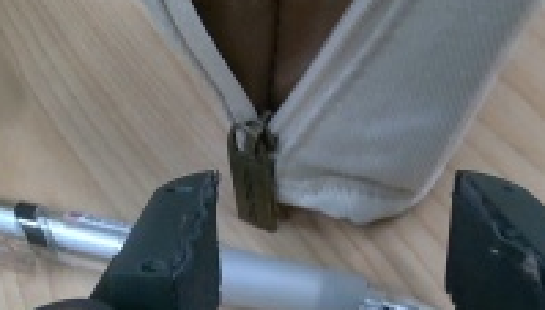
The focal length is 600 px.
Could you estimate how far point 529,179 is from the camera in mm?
133

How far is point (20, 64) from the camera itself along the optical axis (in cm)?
19.0

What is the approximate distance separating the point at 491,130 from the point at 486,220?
0.07 m

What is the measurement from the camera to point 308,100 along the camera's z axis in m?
0.10

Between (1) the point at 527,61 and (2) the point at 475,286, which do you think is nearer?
(2) the point at 475,286

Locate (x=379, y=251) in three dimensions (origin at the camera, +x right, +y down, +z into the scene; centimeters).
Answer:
(2.3, 2.1, 12.8)

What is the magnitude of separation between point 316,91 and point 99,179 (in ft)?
0.24

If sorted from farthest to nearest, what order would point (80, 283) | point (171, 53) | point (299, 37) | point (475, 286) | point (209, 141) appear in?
point (171, 53), point (209, 141), point (80, 283), point (299, 37), point (475, 286)

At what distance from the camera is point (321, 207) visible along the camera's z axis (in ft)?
0.41

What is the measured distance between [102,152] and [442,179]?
0.09 meters

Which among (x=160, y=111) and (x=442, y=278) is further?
(x=160, y=111)

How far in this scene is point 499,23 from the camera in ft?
0.27

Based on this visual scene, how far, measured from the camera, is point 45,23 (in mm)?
202

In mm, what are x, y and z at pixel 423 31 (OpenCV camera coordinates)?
(21, -17, 85)

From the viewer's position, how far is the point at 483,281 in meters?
0.08

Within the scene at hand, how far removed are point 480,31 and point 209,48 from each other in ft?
0.14

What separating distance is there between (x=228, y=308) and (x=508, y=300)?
64mm

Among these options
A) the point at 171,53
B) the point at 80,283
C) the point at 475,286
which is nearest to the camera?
the point at 475,286

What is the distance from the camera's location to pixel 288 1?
0.10m

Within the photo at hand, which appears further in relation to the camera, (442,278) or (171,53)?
(171,53)

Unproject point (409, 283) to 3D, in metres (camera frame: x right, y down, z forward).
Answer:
(0.028, 0.027, 0.121)

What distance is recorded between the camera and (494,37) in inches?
3.26

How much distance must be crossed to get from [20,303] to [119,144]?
0.05 meters
